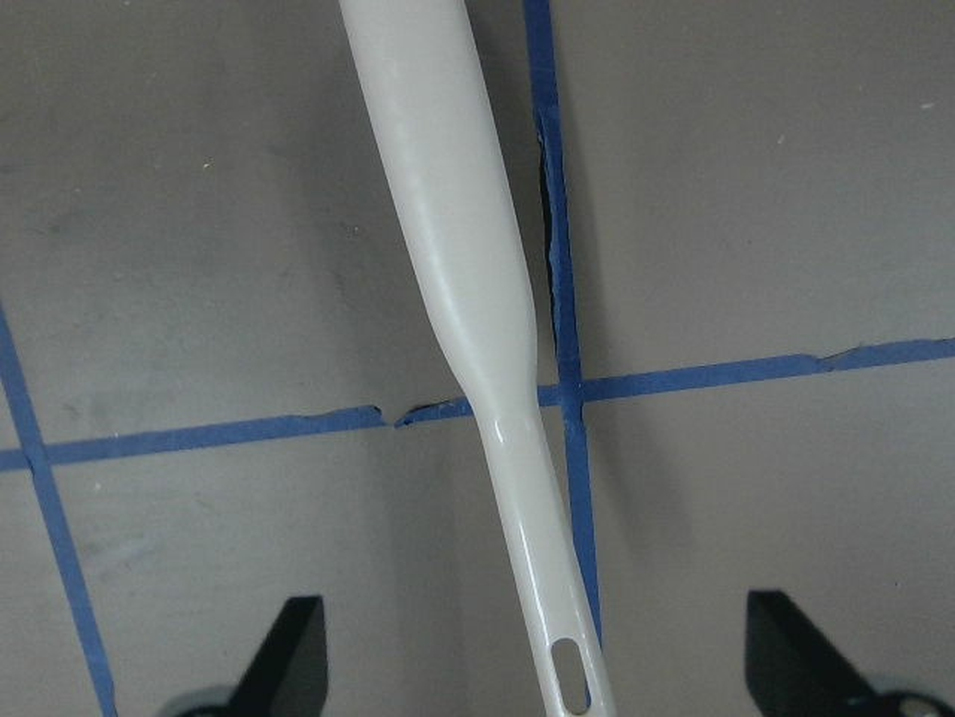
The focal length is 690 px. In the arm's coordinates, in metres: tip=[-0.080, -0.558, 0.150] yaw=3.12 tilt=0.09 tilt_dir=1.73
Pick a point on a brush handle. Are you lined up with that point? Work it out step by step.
Brush handle: at (412, 45)
Where the gripper would land: (511, 478)
Error right in the image ~ -0.030 m
Error up in the image ~ 0.145 m
Image right, in the arm's axes = (cos(yaw), sin(yaw)) = (cos(3.12), sin(3.12)) = (-1.000, 0.022)
Image up, in the arm's axes = (-sin(yaw), cos(yaw)) = (-0.022, -1.000)
Move = error right * image right + error up * image up = -0.030 * (-1.000, 0.022) + 0.145 * (-0.022, -1.000) = (0.027, -0.146) m
Target = tip + move = (-0.080, -0.558) + (0.027, -0.146) = (-0.053, -0.704) m
Length of the move = sqrt(0.027**2 + (-0.146)**2) = 0.148 m
Lined up (within 0.02 m)? 0.148 >= 0.02, so no
